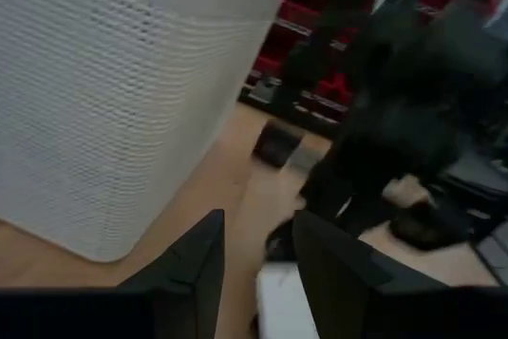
What's the hand-relative offset to the white perforated plastic bin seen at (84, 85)?
Options: left: 9.2 centimeters, down: 4.2 centimeters, forward: 7.7 centimeters | left: 9.2 centimeters, up: 4.2 centimeters, forward: 7.7 centimeters | right: 9.2 centimeters, up: 4.2 centimeters, forward: 7.7 centimeters | right: 9.2 centimeters, down: 4.2 centimeters, forward: 7.7 centimeters
left: 9.2 centimeters, up: 4.2 centimeters, forward: 7.7 centimeters

